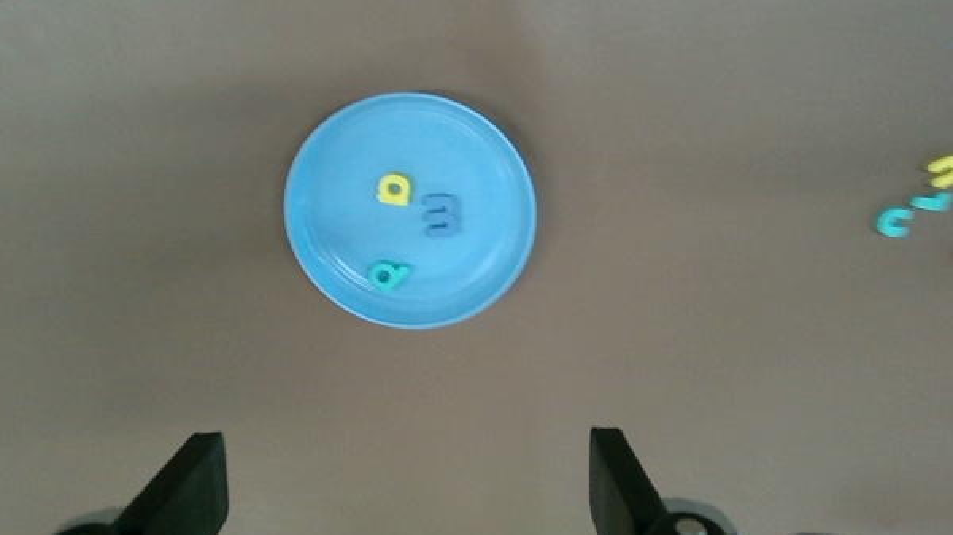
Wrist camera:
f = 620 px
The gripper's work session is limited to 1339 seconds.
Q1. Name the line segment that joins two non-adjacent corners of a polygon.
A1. A diagonal

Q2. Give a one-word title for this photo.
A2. Letters

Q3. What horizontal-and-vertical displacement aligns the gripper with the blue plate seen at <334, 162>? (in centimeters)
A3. 8.2 cm left and 7.0 cm up.

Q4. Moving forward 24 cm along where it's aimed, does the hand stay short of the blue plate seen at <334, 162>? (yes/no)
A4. Yes.

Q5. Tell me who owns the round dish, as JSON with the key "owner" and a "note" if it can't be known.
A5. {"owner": null, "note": "The photo can't show who owns it."}

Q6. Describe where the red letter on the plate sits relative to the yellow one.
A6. No red letter on the plate

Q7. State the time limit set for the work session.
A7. 1339 seconds

